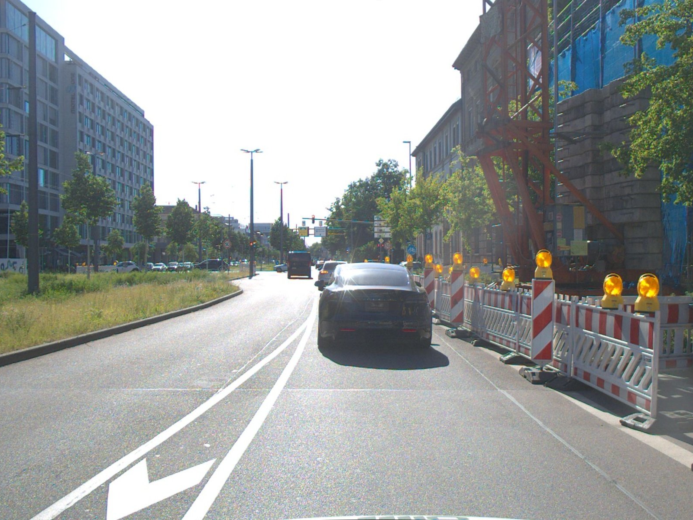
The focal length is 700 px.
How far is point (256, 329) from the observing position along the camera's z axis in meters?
15.2

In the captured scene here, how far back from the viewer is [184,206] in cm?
4988

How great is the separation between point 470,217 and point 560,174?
13508 mm

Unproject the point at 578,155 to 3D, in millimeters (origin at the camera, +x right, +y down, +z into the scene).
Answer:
(5529, -2367, 16465)

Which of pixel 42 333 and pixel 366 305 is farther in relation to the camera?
pixel 42 333

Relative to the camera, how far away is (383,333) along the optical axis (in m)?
11.2

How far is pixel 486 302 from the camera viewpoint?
12793mm

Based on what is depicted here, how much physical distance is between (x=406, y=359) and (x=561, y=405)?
3.61 metres

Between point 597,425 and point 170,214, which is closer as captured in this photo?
point 597,425

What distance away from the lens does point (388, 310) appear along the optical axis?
11236 mm

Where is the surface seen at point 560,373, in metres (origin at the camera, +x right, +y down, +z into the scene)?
(2.80, 1.42, 9.08)

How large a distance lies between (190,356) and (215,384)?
7.99 feet

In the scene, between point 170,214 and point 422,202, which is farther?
point 170,214

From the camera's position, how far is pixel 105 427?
21.0ft

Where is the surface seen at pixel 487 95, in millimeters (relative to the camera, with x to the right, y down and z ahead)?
(3167, -3508, 15508)

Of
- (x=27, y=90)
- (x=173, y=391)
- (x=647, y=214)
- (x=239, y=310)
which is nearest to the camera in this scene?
(x=173, y=391)

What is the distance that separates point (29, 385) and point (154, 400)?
182 centimetres

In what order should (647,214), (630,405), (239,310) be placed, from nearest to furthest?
(630,405) → (647,214) → (239,310)

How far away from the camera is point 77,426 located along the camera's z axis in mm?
6613

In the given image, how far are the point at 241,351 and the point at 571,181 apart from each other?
945 centimetres

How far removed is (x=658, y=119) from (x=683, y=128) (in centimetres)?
80

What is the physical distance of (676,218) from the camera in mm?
17030

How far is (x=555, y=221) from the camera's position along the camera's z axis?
563 inches
